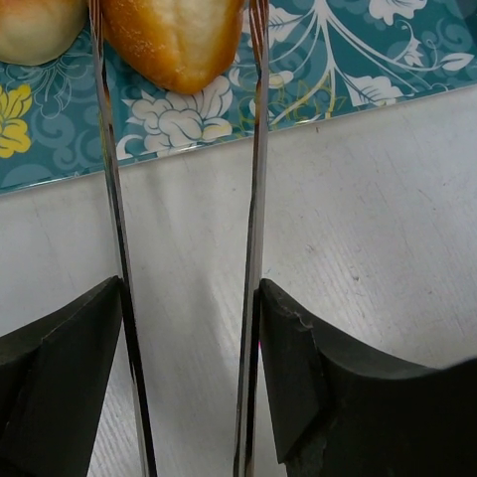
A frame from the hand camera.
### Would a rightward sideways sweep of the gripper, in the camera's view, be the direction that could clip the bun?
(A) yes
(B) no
B

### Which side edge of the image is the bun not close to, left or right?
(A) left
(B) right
B

